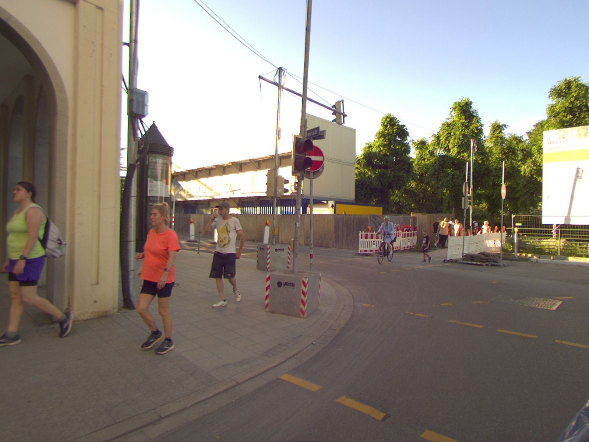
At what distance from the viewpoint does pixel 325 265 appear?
487 inches

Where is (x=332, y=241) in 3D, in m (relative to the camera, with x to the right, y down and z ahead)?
(2.33, 1.20, 22.11)

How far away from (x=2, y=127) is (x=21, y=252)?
658cm

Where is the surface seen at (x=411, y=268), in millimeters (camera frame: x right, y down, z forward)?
(3776, 1475, 11620)

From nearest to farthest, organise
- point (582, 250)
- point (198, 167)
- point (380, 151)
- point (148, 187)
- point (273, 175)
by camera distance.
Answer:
1. point (148, 187)
2. point (582, 250)
3. point (273, 175)
4. point (380, 151)
5. point (198, 167)

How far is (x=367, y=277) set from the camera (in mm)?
9928

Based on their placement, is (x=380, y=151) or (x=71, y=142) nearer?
(x=71, y=142)

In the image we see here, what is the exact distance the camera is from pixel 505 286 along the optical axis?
8.49m

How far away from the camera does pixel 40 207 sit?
4.15 meters

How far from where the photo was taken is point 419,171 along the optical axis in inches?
1405

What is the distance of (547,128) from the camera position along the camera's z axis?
62.4ft

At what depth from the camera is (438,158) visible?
86.0ft

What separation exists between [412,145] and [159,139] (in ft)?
92.4

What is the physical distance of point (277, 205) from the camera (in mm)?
27272

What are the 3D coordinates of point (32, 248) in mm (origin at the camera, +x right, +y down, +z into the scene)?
(-2792, 279, 4010)

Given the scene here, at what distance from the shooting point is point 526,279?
9849 mm

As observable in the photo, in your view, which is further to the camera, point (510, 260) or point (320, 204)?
point (320, 204)

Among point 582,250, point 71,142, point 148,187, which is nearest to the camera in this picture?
point 71,142

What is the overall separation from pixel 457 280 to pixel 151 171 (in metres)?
12.3

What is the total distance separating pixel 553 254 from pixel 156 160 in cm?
1842

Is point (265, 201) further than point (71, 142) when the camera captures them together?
Yes

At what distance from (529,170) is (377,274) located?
57.8 ft

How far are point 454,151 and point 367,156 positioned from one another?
7.72m
